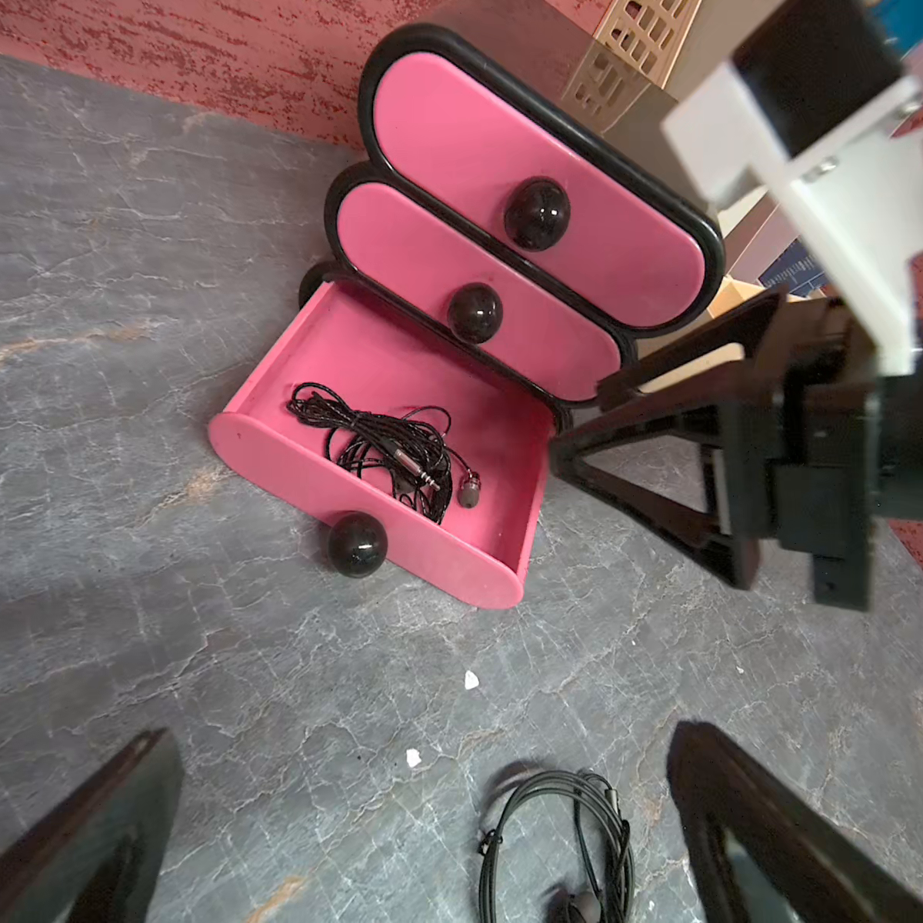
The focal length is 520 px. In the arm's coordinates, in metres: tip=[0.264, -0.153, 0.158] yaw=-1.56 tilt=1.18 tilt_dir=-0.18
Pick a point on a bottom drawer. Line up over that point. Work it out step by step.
Bottom drawer: pixel (269, 464)
Going straight down, the gripper lands at: (263, 829)
Gap right in the picture ≈ -0.029 m
Gap up in the picture ≈ 0.140 m
Picture right, in the arm's axes = (cos(yaw), sin(yaw)) = (cos(-1.56), sin(-1.56)) = (0.011, -1.000)
Picture up, in the arm's axes = (-sin(yaw), cos(yaw)) = (1.000, 0.011)
Move = gap right · picture right + gap up · picture up = -0.029 · (0.011, -1.000) + 0.140 · (1.000, 0.011) = (0.140, 0.031) m
Goal = tip + move = (0.264, -0.153) + (0.140, 0.031) = (0.404, -0.122) m
Distance to move = √(0.140² + 0.031²) = 0.143 m
Lined up already (within 0.02 m)? 0.143 ≥ 0.02, so no
